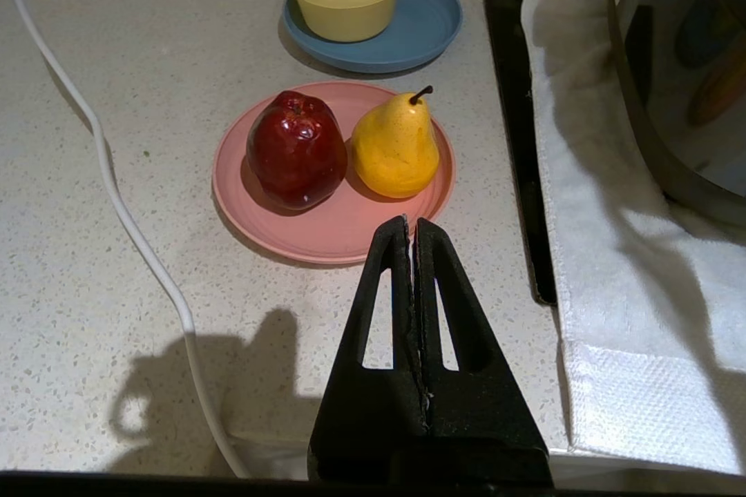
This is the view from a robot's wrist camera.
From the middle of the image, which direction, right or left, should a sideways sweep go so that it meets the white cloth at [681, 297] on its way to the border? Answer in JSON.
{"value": "right"}

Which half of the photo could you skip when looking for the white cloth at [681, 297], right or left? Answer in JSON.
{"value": "left"}

